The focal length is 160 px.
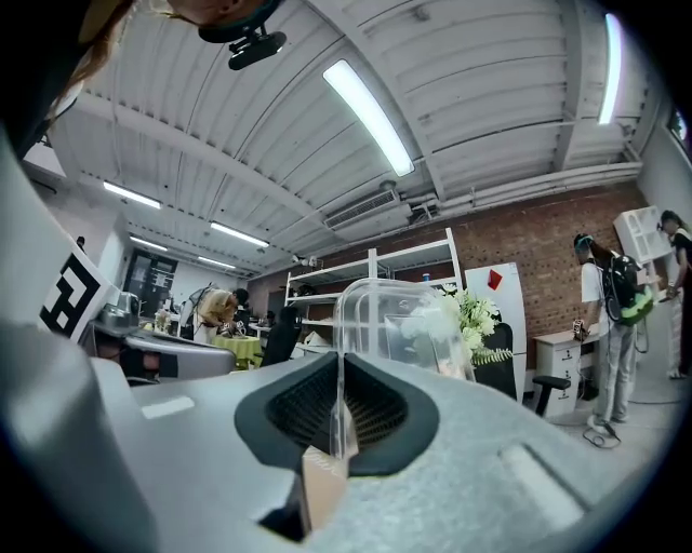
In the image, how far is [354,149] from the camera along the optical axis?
1.629 metres

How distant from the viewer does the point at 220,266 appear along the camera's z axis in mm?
4578

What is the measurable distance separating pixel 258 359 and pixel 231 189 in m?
2.556

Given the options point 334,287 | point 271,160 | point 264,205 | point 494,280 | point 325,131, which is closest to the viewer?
point 494,280

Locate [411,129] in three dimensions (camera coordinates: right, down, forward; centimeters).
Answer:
(64.8, -136.6, 117.6)

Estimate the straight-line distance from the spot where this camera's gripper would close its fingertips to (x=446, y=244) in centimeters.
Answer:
189.8

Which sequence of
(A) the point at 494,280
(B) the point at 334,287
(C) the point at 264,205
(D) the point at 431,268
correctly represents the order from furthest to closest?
1. (B) the point at 334,287
2. (C) the point at 264,205
3. (D) the point at 431,268
4. (A) the point at 494,280

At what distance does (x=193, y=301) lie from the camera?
1.828 metres

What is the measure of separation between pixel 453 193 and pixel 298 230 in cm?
297.1

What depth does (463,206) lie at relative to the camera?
1833 mm

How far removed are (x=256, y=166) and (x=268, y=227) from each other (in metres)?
1.589

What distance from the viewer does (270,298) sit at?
397.9 cm

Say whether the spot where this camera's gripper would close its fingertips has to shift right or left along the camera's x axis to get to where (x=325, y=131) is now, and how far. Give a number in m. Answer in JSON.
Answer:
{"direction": "left", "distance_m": 0.173}

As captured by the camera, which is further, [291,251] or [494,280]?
[291,251]

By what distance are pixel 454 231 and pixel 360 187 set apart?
1.515 metres

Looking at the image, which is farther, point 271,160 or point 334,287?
point 334,287

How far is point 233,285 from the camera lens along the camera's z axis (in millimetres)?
5077

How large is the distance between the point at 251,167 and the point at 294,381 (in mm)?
2590

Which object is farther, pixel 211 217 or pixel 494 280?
pixel 211 217

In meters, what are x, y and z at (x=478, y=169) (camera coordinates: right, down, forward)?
(1.812, -1.395, 1.582)

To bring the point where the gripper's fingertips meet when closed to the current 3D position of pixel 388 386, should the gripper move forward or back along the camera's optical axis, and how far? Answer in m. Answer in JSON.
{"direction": "back", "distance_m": 0.046}

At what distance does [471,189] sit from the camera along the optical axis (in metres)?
1.609

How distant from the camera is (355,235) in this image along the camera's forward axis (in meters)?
2.928

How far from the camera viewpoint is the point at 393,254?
6.462 feet

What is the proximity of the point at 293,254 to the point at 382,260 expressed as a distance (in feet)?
10.096

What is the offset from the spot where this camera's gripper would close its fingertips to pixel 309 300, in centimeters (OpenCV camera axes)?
(-59.8, 45.5, 281.1)

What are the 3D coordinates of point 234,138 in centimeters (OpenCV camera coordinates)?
(-127.7, -158.1, 137.1)
